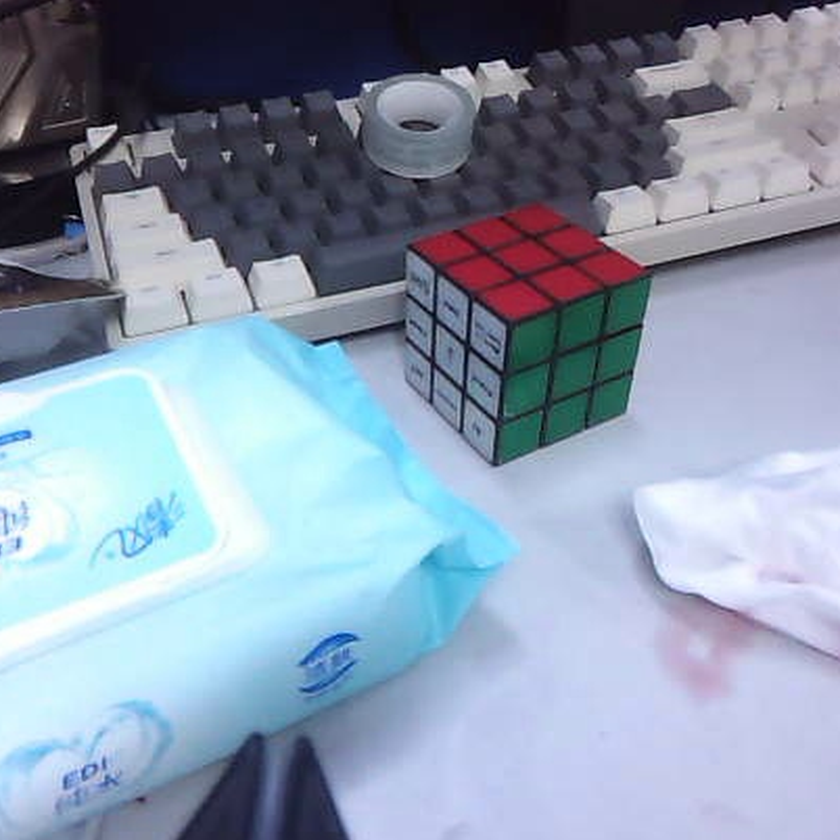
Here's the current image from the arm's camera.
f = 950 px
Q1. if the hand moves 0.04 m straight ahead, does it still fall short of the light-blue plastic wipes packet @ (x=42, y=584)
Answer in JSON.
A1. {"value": true}

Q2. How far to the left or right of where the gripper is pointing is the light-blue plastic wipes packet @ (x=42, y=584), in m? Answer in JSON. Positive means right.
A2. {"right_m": -0.062}

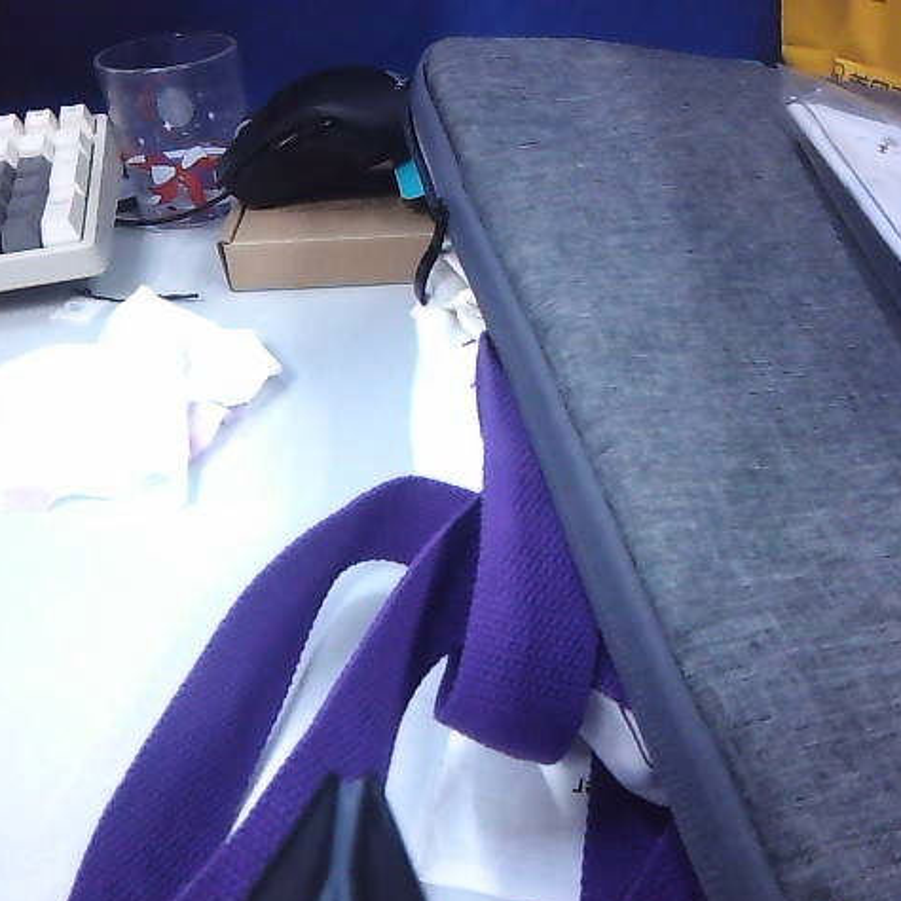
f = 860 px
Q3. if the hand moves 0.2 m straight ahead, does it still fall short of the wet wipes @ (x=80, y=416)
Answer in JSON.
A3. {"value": true}

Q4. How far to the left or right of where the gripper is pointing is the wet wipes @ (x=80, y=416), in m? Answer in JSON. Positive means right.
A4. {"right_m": -0.145}

